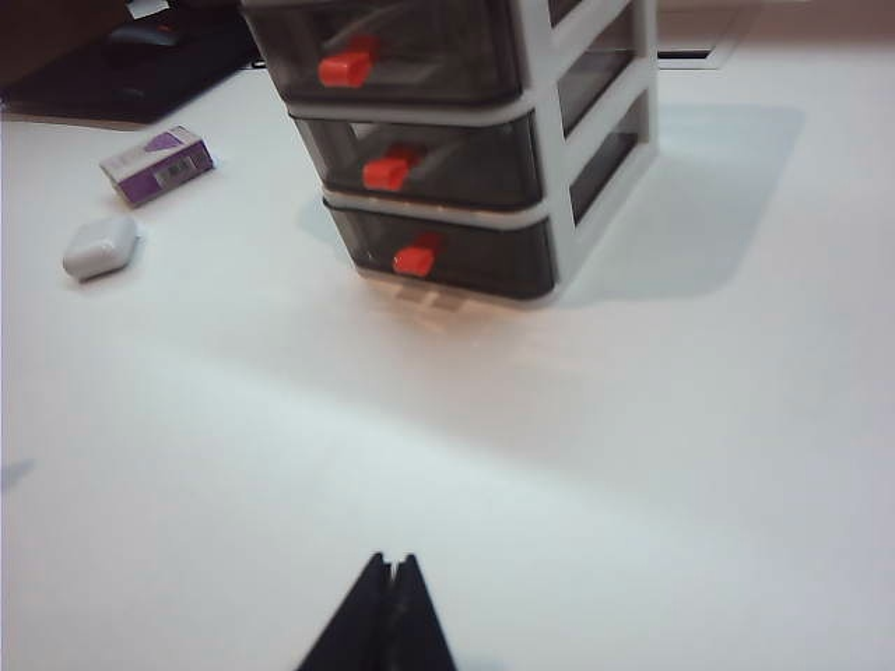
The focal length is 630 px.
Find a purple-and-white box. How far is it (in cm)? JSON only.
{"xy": [158, 164], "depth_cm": 50.5}
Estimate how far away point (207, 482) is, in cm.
28.3
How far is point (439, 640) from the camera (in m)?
0.079
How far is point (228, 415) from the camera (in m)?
0.311
